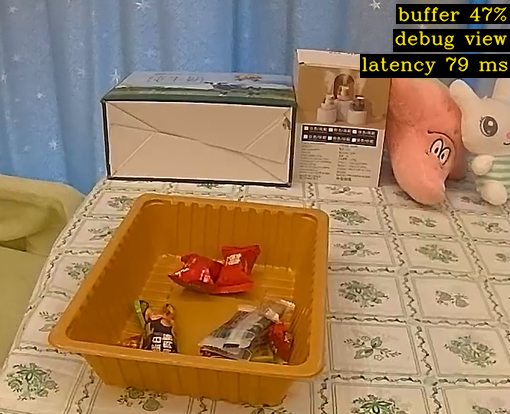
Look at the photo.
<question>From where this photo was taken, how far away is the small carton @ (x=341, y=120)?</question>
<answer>31.7 inches.</answer>
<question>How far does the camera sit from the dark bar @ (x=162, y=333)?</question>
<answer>19.1 inches.</answer>
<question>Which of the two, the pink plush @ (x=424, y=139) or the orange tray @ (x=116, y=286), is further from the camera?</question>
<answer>The pink plush.</answer>
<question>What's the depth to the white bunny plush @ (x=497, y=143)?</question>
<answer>30.6 inches.</answer>
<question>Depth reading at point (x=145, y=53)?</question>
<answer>45.4 inches.</answer>
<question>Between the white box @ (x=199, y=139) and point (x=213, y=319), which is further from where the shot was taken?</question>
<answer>The white box @ (x=199, y=139).</answer>
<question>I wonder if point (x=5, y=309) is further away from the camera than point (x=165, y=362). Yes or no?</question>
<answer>Yes.</answer>
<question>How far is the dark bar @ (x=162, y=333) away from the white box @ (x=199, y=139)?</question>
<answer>15.0 inches.</answer>
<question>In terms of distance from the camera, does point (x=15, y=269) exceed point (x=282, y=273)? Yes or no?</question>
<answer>Yes.</answer>
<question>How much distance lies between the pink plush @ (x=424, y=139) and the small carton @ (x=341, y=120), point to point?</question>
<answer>5.1 inches.</answer>
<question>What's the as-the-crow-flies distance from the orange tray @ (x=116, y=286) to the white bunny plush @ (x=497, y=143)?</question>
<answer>22.7 inches.</answer>
